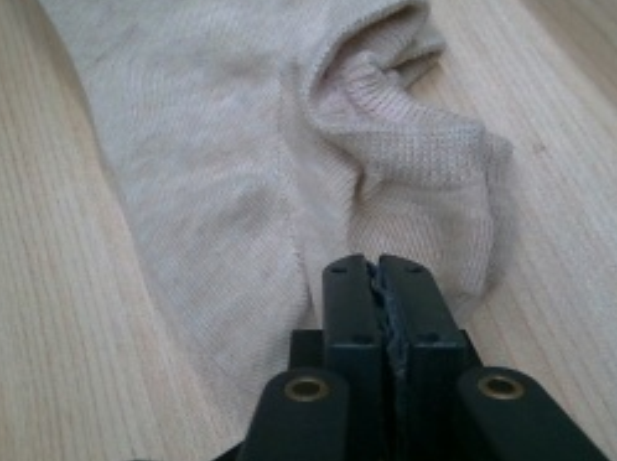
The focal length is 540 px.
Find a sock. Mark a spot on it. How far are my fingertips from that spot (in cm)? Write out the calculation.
Where the fingertips would meet: at (368, 294), depth ≈ 11.2 cm
Sock: at (211, 152), depth ≈ 13.6 cm
Ahead = object depth − fingertip depth = 13.6 − 11.2 = 2.4 cm
Right of the fingertips ≈ -3.8 cm
Down from the fingertips ≈ -3.4 cm
Total distance = √(ahead² + right² + down²) = √(2.4² + (-3.8)² + (-3.4)²) = 5.6 cm
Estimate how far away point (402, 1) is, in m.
0.128
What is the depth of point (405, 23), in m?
0.131
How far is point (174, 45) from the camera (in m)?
0.148
